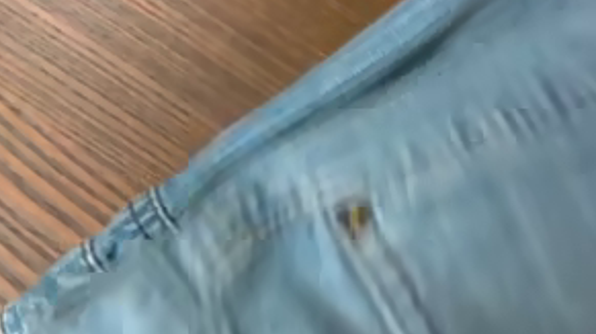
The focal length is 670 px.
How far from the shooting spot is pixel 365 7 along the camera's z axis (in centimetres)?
20.9

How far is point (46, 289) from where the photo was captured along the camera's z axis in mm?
205

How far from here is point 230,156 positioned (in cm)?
20.7

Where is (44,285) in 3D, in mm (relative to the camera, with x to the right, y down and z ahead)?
(-82, 38, 205)

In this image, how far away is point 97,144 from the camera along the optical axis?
0.672ft

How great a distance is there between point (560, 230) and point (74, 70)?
0.16 meters

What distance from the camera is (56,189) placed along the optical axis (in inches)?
8.05

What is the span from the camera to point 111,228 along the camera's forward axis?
8.08 inches

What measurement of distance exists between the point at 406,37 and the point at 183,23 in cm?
6.7

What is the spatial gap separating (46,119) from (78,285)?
5.4 centimetres

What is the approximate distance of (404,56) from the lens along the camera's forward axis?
209 mm

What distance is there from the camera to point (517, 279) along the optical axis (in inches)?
8.34

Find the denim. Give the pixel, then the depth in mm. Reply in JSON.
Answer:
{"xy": [517, 216], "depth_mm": 211}

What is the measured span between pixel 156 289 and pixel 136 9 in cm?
8.8

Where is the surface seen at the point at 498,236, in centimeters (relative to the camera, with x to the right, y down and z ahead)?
(5.9, 2.1, 21.1)
